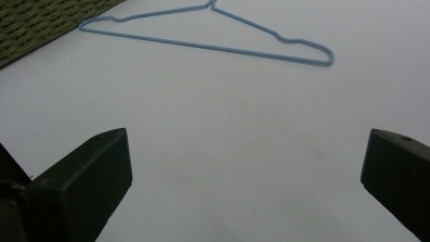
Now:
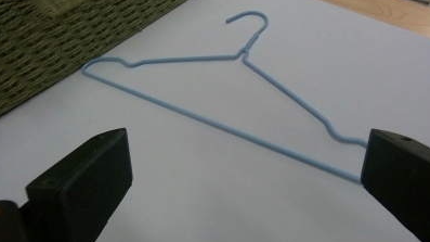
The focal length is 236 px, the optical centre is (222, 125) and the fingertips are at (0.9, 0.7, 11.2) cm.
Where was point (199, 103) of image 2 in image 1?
[180, 36]
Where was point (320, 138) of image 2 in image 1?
[271, 43]
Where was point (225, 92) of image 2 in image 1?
[199, 27]
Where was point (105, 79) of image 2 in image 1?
[100, 30]
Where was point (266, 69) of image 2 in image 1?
[230, 11]
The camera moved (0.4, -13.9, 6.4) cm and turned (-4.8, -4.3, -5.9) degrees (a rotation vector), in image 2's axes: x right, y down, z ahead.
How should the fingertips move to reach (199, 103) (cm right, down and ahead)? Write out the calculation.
In image 1: (180, 36)
Lens distortion: small
Without the rotation = (180, 36) rotated by (4.8, 4.3, 5.9) degrees = (207, 11)
Parallax in y = 11 - 103 = -92 px
Pixels from centre = 11 - 125 = -114 px
Depth = (focal length · move down - pixels from centre · move ahead) / parallax = (236 · (-13.9) - (-114) · 6.4) / (-92) = (-3280.4 - (-729.6)) / (-92) = -2550.8 / (-92) = 27.7 cm
Right of the camera = (x - centre x) · depth / focal length = (199 - 222) · 27.7 / 236 = -2.7 cm
Down from the camera = (y - centre y) · depth / focal length = (103 - 125) · 27.7 / 236 = -2.6 cm
Offset = (right, down, depth) - fingertips = (-2.7, -2.6, 27.7) - (0.9, 0.7, 11.2) = (-3.6, -3.3, 16.5) cm
Between the fingers? no
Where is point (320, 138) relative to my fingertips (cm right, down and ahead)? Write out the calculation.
In image 1: (271, 43)
Lens distortion: small
Without the rotation = (271, 43) rotated by (4.8, 4.3, 5.9) degrees = (301, 25)
Parallax in y = 25 - 138 = -113 px
Pixels from centre = 25 - 125 = -100 px
Depth = (focal length · move down - pixels from centre · move ahead) / parallax = (236 · (-13.9) - (-100) · 6.4) / (-113) = (-3280.4 - (-640)) / (-113) = -2640.4 / (-113) = 23.4 cm
Right of the camera = (x - centre x) · depth / focal length = (320 - 222) · 23.4 / 236 = 9.7 cm
Down from the camera = (y - centre y) · depth / focal length = (138 - 125) · 23.4 / 236 = 1.3 cm
Offset = (right, down, depth) - fingertips = (9.7, 1.3, 23.4) - (0.9, 0.7, 11.2) = (8.8, 0.6, 12.2) cm
Between the fingers? no
